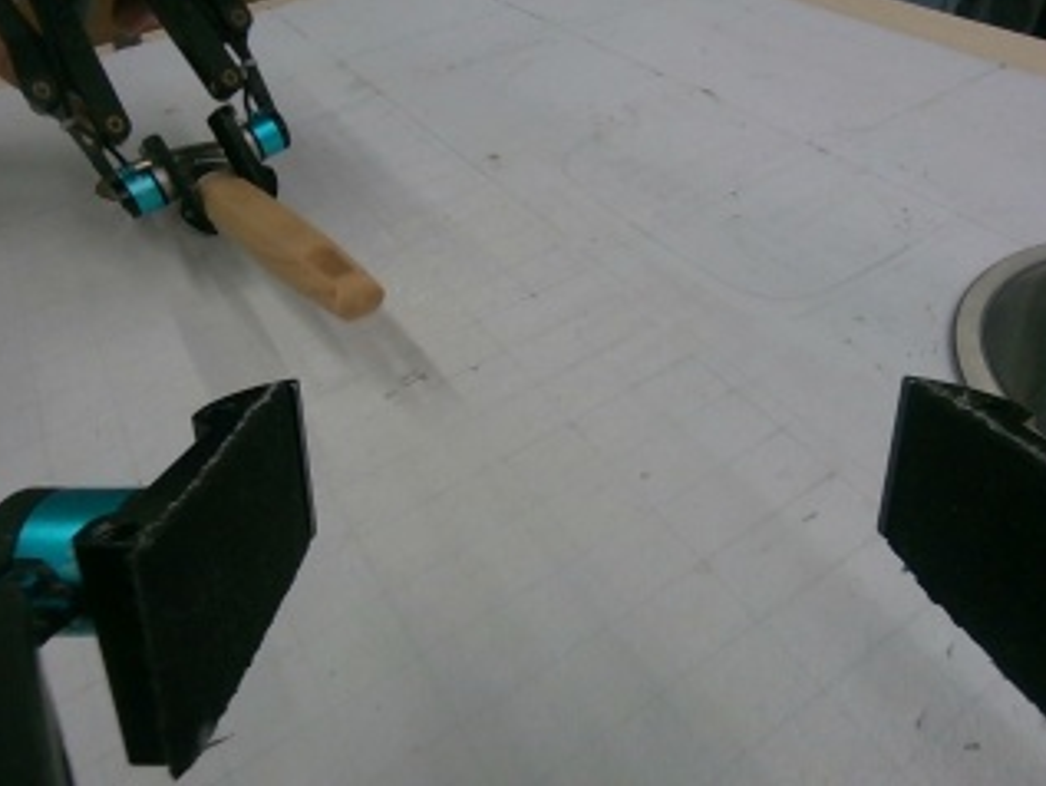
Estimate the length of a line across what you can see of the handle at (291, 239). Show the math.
Actual span: about 1.8 cm
Opposite edges: (271, 268), (304, 223)
Apparent span = sqrt((304 - 271)^2 + (268 - 223)^2) = 56 px
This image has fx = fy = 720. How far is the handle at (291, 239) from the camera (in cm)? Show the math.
Distance from the camera = focal length * actual span / apparent span = 720 * 1.8 / 56 = 23.1 cm
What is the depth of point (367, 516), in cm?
20.1
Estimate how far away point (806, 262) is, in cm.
26.1
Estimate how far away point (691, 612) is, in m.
0.172
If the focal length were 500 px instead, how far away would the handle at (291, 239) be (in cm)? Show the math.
Distance from the camera = focal length * actual span / apparent span = 500 * 1.8 / 56 = 16.1 cm
